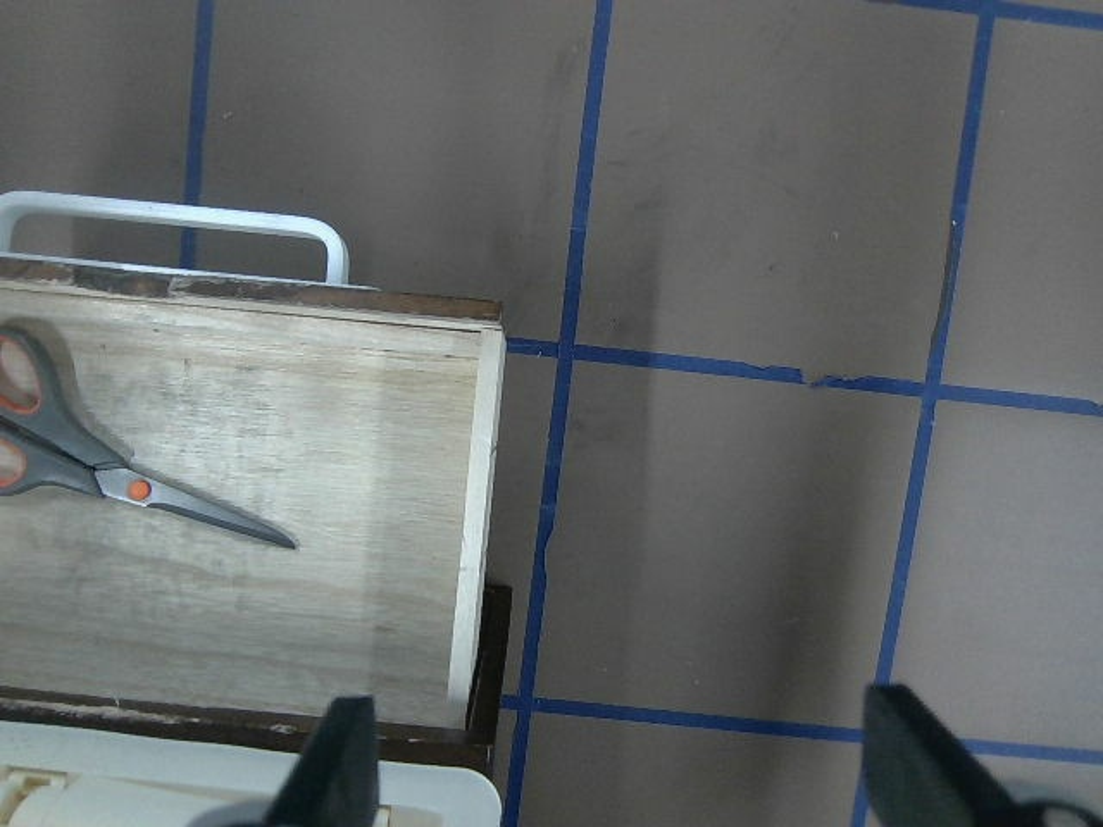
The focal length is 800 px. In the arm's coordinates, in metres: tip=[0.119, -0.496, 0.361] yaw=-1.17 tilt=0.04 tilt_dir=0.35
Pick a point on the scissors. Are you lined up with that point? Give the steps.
Scissors: pixel (47, 448)
Going straight down, the gripper lands at: (575, 471)
Gap right in the image ~ -0.266 m
Gap up in the image ~ 0.031 m
Image right, in the arm's axes = (cos(yaw), sin(yaw)) = (cos(-1.17), sin(-1.17)) = (0.390, -0.921)
Image up, in the arm's axes = (-sin(yaw), cos(yaw)) = (0.921, 0.390)
Move = gap right * image right + gap up * image up = -0.266 * (0.390, -0.921) + 0.031 * (0.921, 0.390) = (-0.075, 0.257) m
Goal = tip + move = (0.119, -0.496) + (-0.075, 0.257) = (0.044, -0.239) m
Length of the move = sqrt((-0.075)**2 + 0.257**2) = 0.268 m
Lined up (within 0.02 m)? 0.268 >= 0.02, so no
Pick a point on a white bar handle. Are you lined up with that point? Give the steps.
White bar handle: pixel (18, 205)
Going straight down, the gripper lands at: (575, 471)
Gap right in the image ~ -0.261 m
Gap up in the image ~ 0.148 m
Image right, in the arm's axes = (cos(yaw), sin(yaw)) = (cos(-1.17), sin(-1.17)) = (0.390, -0.921)
Image up, in the arm's axes = (-sin(yaw), cos(yaw)) = (0.921, 0.390)
Move = gap right * image right + gap up * image up = -0.261 * (0.390, -0.921) + 0.148 * (0.921, 0.390) = (0.035, 0.298) m
Goal = tip + move = (0.119, -0.496) + (0.035, 0.298) = (0.154, -0.198) m
Length of the move = sqrt(0.035**2 + 0.298**2) = 0.300 m
Lined up (within 0.02 m)? 0.300 >= 0.02, so no
